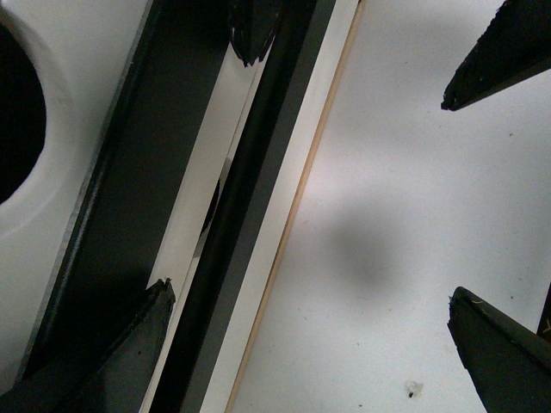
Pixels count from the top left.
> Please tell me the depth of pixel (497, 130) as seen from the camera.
20.9 cm
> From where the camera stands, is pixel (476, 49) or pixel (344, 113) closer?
Pixel (476, 49)
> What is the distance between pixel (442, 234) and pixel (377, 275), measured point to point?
4.7 cm
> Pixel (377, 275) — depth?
21.9 cm
